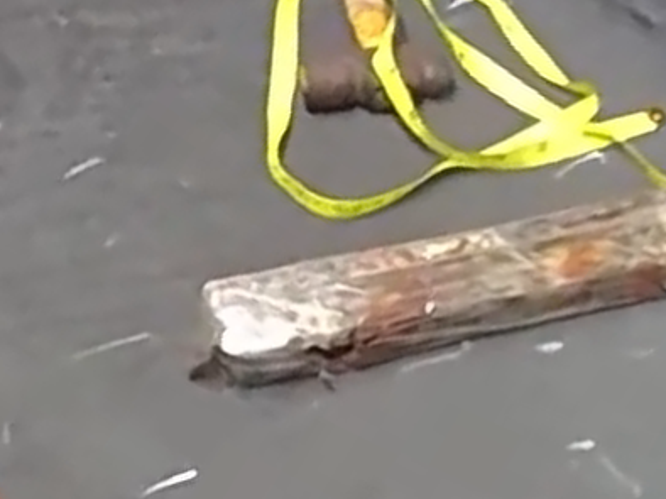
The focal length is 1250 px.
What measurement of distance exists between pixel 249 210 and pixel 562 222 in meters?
0.14

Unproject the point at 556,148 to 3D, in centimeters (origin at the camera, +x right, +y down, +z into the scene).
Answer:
(10.9, -5.0, 61.5)

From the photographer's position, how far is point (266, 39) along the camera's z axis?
2.159 feet

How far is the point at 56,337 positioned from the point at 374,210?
160mm

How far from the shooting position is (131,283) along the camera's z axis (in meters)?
0.55

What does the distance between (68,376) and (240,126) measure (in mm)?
161

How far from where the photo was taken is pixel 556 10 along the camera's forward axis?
2.219 feet

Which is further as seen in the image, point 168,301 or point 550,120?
point 550,120

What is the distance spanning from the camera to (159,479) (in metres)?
0.49

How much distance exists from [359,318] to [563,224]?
0.10 m

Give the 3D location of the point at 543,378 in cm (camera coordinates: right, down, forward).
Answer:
(9.0, 5.5, 53.7)

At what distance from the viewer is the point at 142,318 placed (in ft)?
1.77

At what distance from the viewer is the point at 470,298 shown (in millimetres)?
525

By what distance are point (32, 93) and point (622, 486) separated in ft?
1.13

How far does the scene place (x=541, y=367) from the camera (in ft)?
1.77

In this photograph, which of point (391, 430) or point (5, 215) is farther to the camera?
point (5, 215)

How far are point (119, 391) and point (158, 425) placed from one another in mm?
25

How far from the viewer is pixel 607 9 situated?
26.24 inches

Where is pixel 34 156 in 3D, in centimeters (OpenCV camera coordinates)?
(-14.3, -4.5, 60.0)

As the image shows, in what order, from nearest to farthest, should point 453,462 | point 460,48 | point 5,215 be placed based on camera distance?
point 453,462, point 5,215, point 460,48

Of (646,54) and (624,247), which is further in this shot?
(646,54)

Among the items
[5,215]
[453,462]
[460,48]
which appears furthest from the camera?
[460,48]

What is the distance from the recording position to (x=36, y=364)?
52.8 cm
